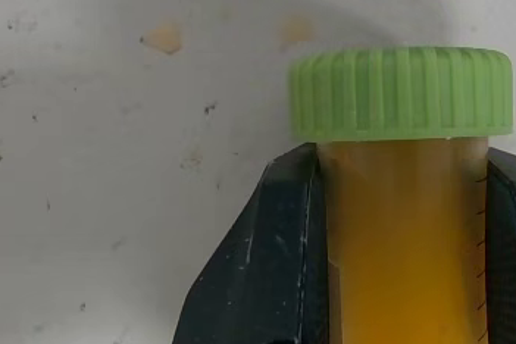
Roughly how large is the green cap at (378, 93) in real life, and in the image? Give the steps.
Real span ≈ 3.3 cm
Edges: (290, 97), (512, 89)
Span in the image = √((512 - 290)² + (97 - 89)²) = 222 px
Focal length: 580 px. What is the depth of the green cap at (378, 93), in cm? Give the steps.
Depth = focal length · real span / span in the image = 580 · 3.3 / 222 = 8.6 cm
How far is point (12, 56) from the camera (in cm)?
10.3
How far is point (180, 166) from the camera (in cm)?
10.6
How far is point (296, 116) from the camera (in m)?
0.088
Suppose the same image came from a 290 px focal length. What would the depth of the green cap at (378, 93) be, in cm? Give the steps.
Depth = focal length · real span / span in the image = 290 · 3.3 / 222 = 4.3 cm
